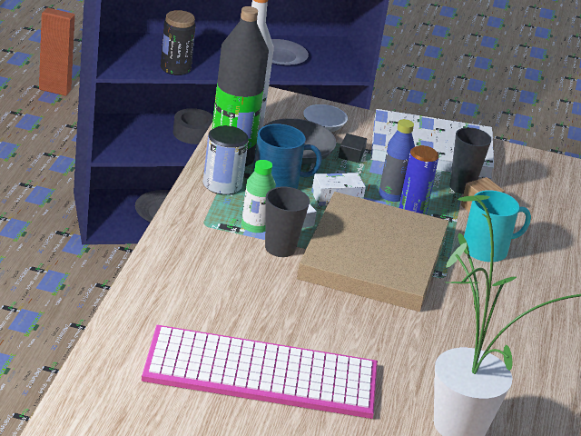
[request] The block at column 352, row 148 and pixel column 29, row 248: distance?
[reply] About 1.39 m, straight-line.
[request] What's the camera's distance to the block at column 352, row 148?
[reply] The depth is 2.82 m.
[request] Give me the range from the camera to the keyboard at column 261, row 371.
[reply] I'd say 2.25 m.
[request] How far is the can at column 418, row 179 away from pixel column 509, row 185?
[reply] Roughly 0.28 m in a straight line.
[request] Give me the direct distance from the bottle at column 257, row 196 to the keyboard at column 261, row 371.
[reply] Roughly 0.41 m in a straight line.
[request] From the camera, how far is pixel column 199, row 132?
[reply] 3.95 m, roughly.
[request] Pixel column 314, row 270 is how far from the camera?
[reply] About 2.47 m from the camera.
